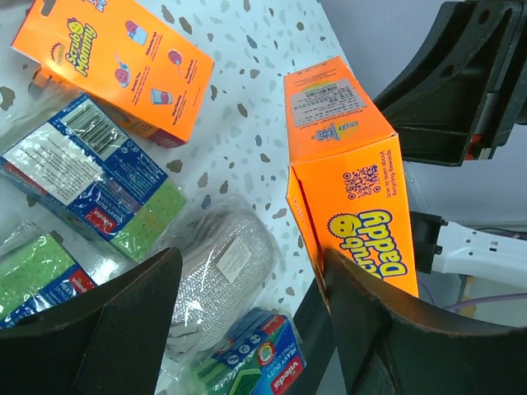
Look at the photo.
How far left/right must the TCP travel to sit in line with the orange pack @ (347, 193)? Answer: Right: 4.0 centimeters
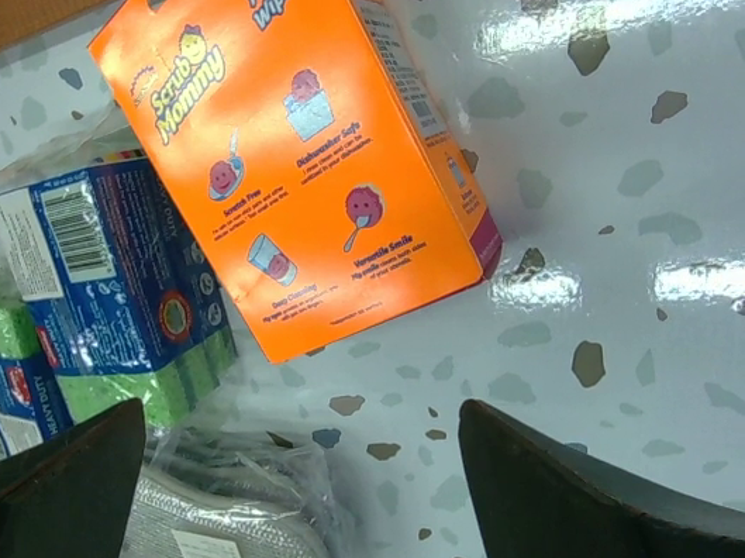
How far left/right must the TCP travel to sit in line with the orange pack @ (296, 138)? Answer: Left: 0.2 centimeters
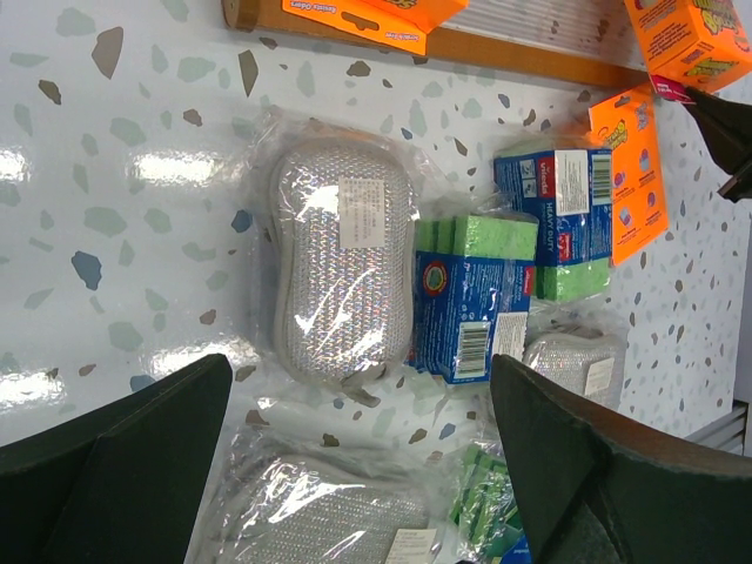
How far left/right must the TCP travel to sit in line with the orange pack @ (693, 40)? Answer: Right: 25.3 centimeters
